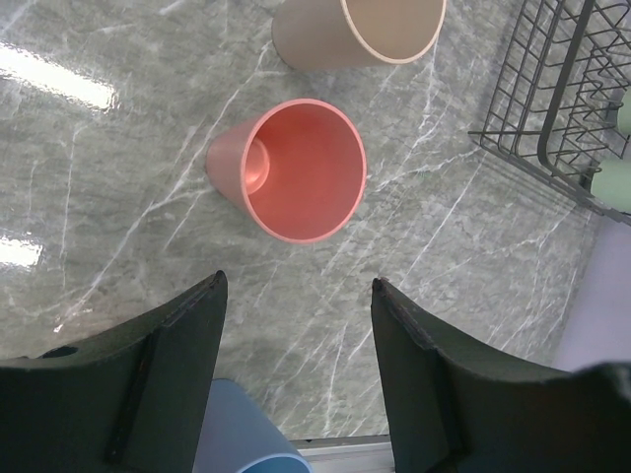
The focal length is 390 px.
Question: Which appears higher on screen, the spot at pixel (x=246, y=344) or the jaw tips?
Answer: The jaw tips.

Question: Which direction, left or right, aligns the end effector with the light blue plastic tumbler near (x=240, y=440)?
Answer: Left.

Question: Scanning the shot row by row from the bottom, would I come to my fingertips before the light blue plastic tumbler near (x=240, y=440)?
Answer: No.

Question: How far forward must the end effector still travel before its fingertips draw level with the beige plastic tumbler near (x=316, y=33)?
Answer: Approx. 0.199 meters.

